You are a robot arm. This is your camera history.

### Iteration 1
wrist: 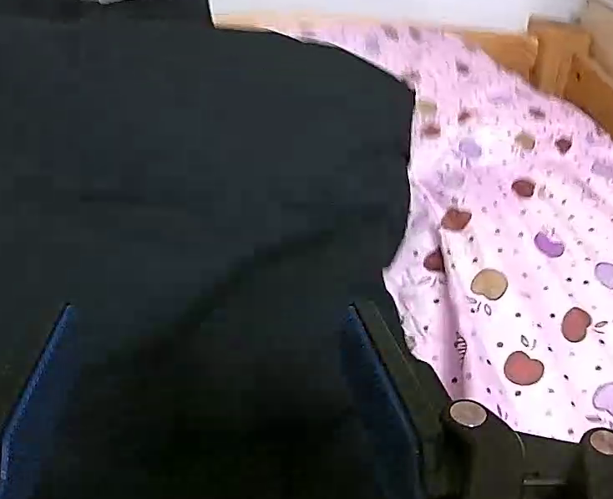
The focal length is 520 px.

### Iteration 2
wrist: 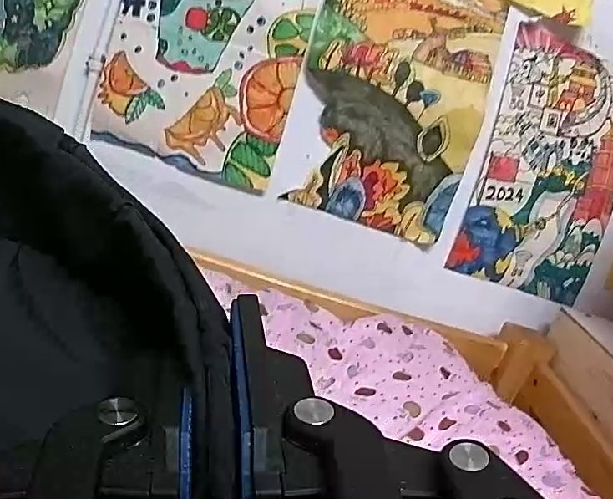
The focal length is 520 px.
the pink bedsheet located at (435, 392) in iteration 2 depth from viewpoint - 49 cm
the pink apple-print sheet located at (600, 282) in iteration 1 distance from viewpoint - 25 cm
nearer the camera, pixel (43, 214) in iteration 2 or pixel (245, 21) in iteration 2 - pixel (43, 214) in iteration 2
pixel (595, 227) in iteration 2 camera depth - 73 cm
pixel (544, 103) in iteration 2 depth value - 67 cm
